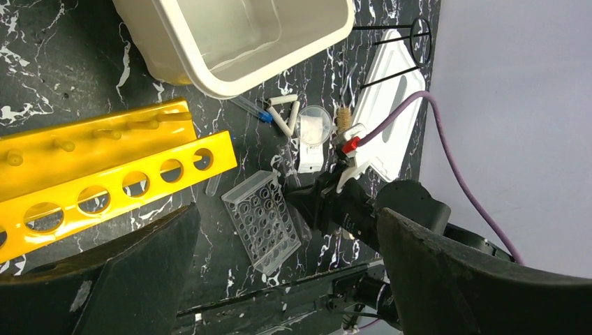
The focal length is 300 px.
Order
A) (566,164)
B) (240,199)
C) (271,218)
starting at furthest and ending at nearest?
(566,164)
(271,218)
(240,199)

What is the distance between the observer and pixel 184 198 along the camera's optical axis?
0.374m

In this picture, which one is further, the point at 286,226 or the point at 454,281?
the point at 286,226

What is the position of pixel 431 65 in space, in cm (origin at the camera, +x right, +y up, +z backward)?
(38.3, 28.7, -81.8)

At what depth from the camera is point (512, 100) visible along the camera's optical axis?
0.718 m

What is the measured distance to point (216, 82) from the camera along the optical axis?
0.229 m

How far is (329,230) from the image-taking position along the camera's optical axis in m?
0.425

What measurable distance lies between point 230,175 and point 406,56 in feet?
1.702

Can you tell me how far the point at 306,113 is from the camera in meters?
0.504

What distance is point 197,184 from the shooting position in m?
0.384

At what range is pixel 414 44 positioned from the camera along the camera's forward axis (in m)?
0.739

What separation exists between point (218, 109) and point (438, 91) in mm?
693

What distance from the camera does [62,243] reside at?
0.957ft

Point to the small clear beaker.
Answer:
(314, 129)

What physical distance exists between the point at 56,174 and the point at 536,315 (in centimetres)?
33.4

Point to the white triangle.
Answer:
[282,100]

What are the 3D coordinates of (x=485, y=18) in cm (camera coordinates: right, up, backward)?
(50.5, 39.4, -77.2)

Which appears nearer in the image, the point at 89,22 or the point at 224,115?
the point at 89,22

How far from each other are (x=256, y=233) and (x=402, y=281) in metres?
0.363
